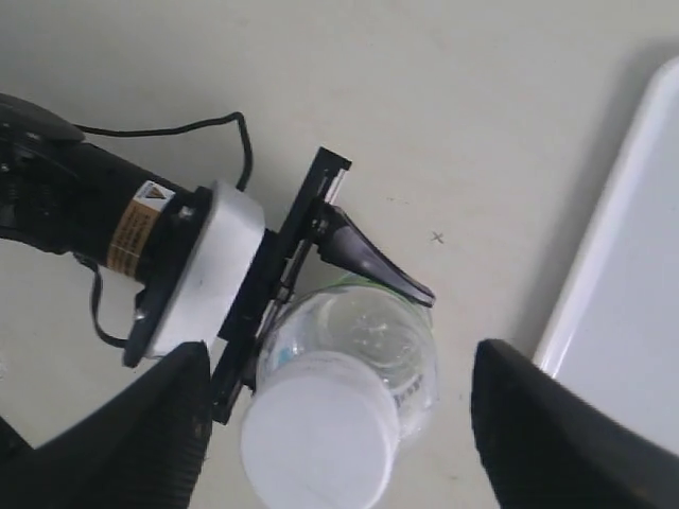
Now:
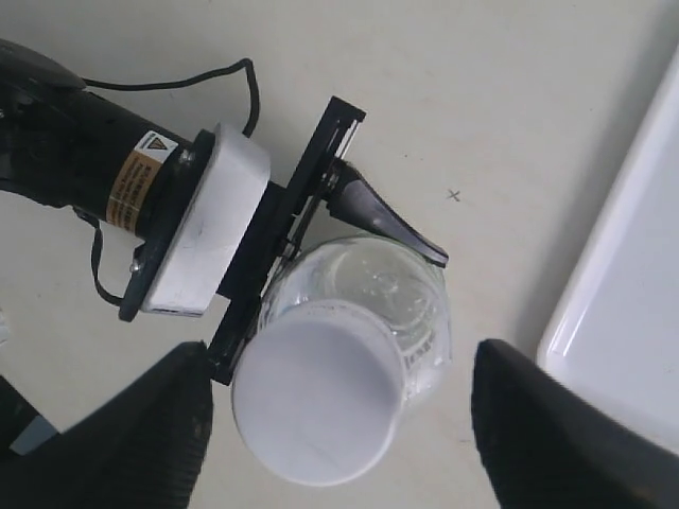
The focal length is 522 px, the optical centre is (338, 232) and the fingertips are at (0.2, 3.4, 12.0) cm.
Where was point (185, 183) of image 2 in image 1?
[185, 237]
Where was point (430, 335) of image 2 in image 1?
[418, 377]
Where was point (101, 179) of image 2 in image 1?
[102, 228]
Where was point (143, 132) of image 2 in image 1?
[141, 181]
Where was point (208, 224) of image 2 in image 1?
[208, 274]
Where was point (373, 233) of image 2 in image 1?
[362, 276]
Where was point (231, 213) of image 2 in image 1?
[230, 264]
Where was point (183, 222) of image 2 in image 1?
[184, 273]
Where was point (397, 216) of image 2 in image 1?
[384, 258]
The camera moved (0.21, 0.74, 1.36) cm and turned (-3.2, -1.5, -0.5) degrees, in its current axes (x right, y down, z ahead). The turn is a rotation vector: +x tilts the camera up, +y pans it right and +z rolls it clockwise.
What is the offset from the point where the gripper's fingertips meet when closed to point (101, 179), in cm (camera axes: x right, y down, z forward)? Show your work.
Same point in image 1: (102, 228)
Lens distortion: small
With the camera's turn undone = (102, 228) rotated by (3.2, 1.5, 0.5) degrees = (118, 197)
Disparity in y = 197 - 179 = 18 px
Pixels from centre = 197 - 232 = -35 px
Depth = (focal length * move down - pixels from centre * move ahead) / disparity = (522 * 0.74 - (-35) * 1.36) / 18 = (386.28 - (-47.6)) / 18 = 433.88 / 18 = 24.1 cm
Right of the camera = (x - centre x) * depth / focal length = (101 - 338) * 24.1 / 522 = -10.9 cm
Down from the camera = (y - centre y) * depth / focal length = (179 - 232) * 24.1 / 522 = -2.4 cm
From the fingertips = (right, down, depth) - fingertips = (-10.9, -2.4, 24.1) - (0.2, 3.4, 12.0) = (-11.1, -5.8, 12.1) cm
If I closed now, would that point be between the fingertips? no
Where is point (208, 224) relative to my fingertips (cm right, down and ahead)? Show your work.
Same point in image 1: (208, 274)
Lens distortion: small
With the camera's turn undone = (208, 274) rotated by (3.2, 1.5, 0.5) degrees = (223, 244)
Disparity in y = 244 - 224 = 20 px
Pixels from centre = 244 - 232 = 12 px
Depth = (focal length * move down - pixels from centre * move ahead) / disparity = (522 * 0.74 - 12 * 1.36) / 20 = (386.28 - 16.32) / 20 = 369.96 / 20 = 18.5 cm
Right of the camera = (x - centre x) * depth / focal length = (208 - 338) * 18.5 / 522 = -4.6 cm
Down from the camera = (y - centre y) * depth / focal length = (224 - 232) * 18.5 / 522 = -0.3 cm
From the fingertips = (right, down, depth) - fingertips = (-4.6, -0.3, 18.5) - (0.2, 3.4, 12.0) = (-4.8, -3.7, 6.5) cm
If I closed now, would that point be between the fingertips? no
